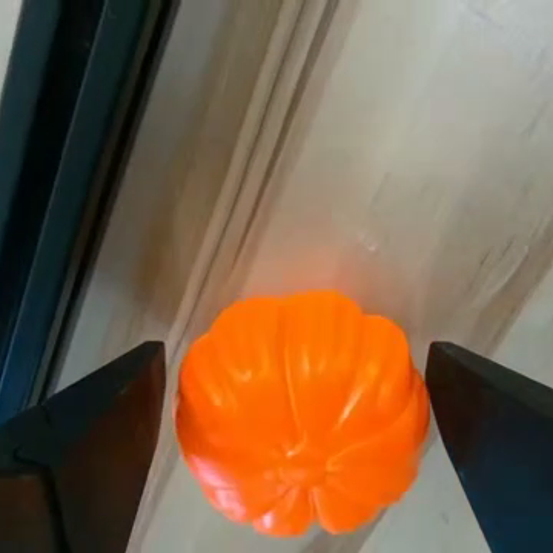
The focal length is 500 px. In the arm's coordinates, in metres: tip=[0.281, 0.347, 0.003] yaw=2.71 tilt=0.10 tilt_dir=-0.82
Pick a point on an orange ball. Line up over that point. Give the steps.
Orange ball: at (301, 407)
Spot straight below the gripper: (308, 367)
Gap right in the picture: about -0.001 m
Gap up in the picture: about 0.002 m
Picture right, in the arm's axes = (cos(yaw), sin(yaw)) = (cos(2.71), sin(2.71)) = (-0.908, 0.418)
Picture up, in the arm's axes = (-sin(yaw), cos(yaw)) = (-0.418, -0.908)
Move = gap right * picture right + gap up * picture up = -0.001 * (-0.908, 0.418) + 0.002 * (-0.418, -0.908) = (0.000, -0.002) m
Target = tip + move = (0.281, 0.347) + (0.000, -0.002) = (0.281, 0.345) m
Distance to move = sqrt(0.000^2 + (-0.002)^2) = 0.002 m
Lined up before the move (within 0.02 m)? 0.002 < 0.02, so yes
